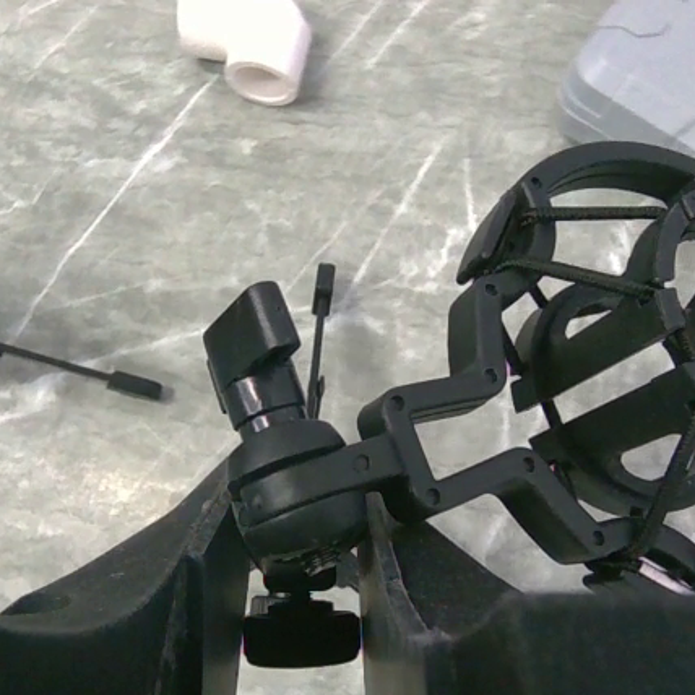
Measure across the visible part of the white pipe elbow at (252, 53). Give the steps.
True size ≈ 5.9 cm
Endpoints: (187, 53), (309, 53)
Size in the image = 309 − 187 = 122 px
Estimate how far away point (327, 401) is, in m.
0.305
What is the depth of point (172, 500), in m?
0.297
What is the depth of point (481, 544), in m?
0.290
